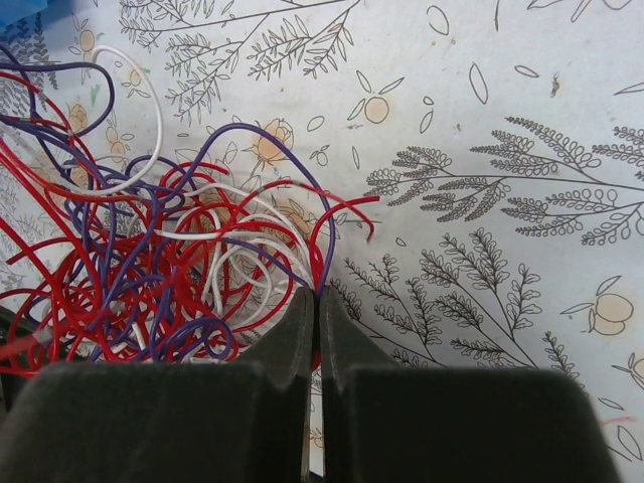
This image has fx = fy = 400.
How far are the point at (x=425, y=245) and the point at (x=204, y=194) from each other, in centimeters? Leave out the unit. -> 10.3
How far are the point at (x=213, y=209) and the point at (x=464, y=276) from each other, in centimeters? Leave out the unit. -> 11.0
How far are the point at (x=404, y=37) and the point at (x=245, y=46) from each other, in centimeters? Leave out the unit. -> 6.8
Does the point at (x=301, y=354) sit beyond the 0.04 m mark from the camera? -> yes
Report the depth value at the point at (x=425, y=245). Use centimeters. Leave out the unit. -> 14.3
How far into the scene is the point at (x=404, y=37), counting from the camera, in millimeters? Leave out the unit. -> 133
